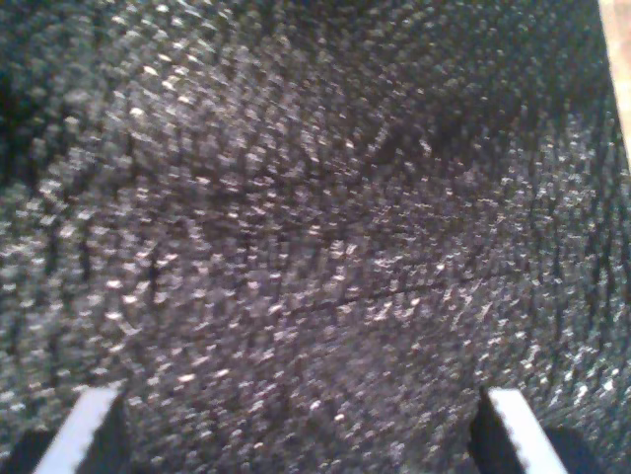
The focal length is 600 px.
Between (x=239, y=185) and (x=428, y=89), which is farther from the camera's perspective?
(x=428, y=89)

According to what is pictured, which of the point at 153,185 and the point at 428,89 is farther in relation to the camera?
the point at 428,89

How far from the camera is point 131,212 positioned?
22.9 centimetres

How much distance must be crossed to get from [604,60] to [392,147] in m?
0.146

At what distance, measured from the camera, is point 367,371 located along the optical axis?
0.240 metres

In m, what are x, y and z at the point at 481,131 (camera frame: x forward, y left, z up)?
(0.291, -0.079, 0.053)

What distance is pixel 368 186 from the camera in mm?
265

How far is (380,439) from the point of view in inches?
9.24

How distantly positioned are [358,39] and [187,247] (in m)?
0.128

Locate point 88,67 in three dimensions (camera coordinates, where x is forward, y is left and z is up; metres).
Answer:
(0.238, 0.089, 0.068)

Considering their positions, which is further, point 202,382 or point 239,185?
point 239,185

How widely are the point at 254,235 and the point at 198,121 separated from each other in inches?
2.04

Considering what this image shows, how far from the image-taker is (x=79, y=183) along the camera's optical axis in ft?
0.741

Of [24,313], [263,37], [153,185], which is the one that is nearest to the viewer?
[24,313]

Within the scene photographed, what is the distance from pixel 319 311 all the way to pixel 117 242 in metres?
0.082

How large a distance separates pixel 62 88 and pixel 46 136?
0.021 metres

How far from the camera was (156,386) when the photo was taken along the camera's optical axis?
217mm

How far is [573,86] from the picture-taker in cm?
31.8

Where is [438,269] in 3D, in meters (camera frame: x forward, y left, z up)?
(0.263, -0.053, -0.012)

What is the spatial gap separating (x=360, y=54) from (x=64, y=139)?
135 mm

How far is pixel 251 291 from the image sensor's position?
236mm

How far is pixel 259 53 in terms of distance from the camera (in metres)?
0.264

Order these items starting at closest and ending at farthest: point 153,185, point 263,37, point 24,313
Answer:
1. point 24,313
2. point 153,185
3. point 263,37
